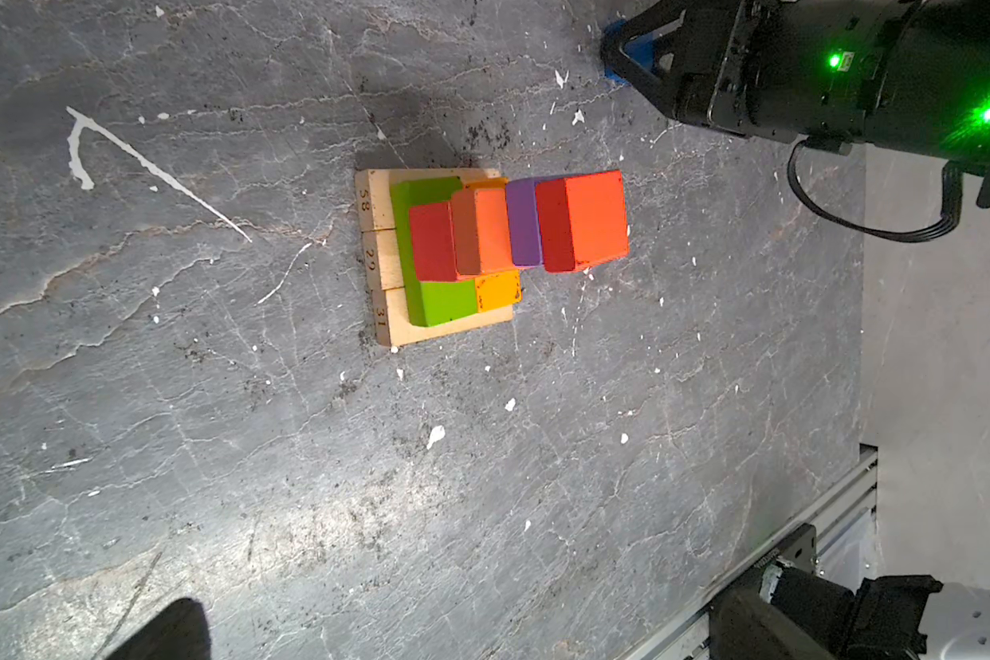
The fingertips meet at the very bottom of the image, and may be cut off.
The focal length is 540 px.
Should the hand be moved left or right to match up with the red block at (427,215)?
Hmm, left.

camera image wise should i go up or down to be aiming at the red-orange block at (581,205)
Go up.

Relative to my gripper, is the red-orange block at (581,205) on the left or the right?
For the red-orange block at (581,205), it's right.

How far is it, along the gripper's heading, from the fingertips to the red block at (427,215) (centimeters)?
Around 15.0cm forward.

